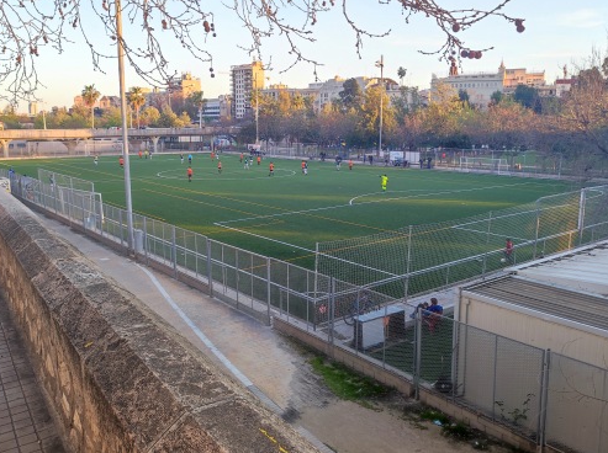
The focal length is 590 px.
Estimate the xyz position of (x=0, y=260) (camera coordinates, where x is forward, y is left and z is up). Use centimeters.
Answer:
(785, 406, -45)

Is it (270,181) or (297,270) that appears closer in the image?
(297,270)

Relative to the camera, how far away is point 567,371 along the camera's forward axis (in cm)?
915

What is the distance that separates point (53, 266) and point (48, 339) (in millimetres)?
620

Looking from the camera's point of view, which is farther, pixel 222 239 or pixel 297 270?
pixel 222 239

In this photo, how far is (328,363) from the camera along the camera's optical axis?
1288 centimetres

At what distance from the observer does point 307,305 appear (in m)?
14.1

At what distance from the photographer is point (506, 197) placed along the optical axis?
41.9 metres

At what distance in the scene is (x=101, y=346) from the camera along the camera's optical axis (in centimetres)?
318

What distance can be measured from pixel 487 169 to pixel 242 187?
2784cm

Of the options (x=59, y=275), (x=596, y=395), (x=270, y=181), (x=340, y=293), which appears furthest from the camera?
(x=270, y=181)

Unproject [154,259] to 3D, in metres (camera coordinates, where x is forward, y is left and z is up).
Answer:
(21.00, 5.32, -1.17)

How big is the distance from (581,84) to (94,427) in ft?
99.5

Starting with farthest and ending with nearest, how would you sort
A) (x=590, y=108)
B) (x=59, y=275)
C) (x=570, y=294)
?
(x=590, y=108), (x=570, y=294), (x=59, y=275)

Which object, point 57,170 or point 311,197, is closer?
point 311,197

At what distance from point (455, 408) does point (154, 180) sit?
152 ft

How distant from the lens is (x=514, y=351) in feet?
32.8

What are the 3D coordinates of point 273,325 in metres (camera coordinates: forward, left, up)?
(14.96, 0.78, -2.51)

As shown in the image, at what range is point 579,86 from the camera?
1141 inches

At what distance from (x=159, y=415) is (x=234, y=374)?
9.78 meters

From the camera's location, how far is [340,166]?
223ft

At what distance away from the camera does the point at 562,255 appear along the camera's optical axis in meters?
15.1

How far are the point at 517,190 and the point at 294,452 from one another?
47.3 meters
